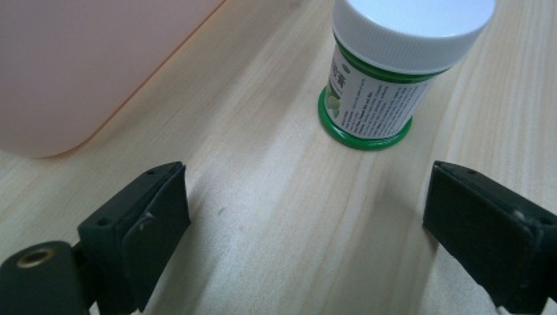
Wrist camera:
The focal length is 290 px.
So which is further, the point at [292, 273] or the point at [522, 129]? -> the point at [522, 129]
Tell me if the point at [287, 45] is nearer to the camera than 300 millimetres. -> yes
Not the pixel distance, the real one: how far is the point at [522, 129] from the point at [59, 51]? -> about 177 millimetres
